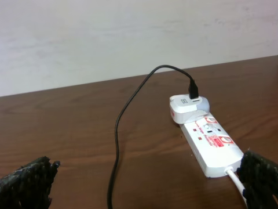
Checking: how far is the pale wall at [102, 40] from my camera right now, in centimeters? 56 centimeters
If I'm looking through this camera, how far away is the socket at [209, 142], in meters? 0.30 meters
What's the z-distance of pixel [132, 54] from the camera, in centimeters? 59 centimeters
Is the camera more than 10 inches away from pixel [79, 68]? Yes
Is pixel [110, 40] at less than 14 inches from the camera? No
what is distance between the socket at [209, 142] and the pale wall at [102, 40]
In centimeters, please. 42 centimeters
